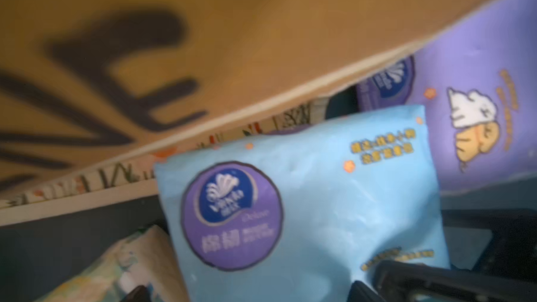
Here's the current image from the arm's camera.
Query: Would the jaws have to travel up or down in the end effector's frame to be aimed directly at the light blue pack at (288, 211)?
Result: up
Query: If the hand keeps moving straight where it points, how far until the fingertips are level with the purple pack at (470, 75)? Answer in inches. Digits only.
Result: 2
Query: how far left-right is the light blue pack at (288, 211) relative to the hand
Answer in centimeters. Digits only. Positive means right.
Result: +2
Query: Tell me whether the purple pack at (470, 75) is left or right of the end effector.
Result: right
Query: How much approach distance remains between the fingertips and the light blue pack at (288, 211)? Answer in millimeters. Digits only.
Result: 10
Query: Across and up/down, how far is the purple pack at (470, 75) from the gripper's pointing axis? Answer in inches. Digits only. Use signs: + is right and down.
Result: [+4, -3]
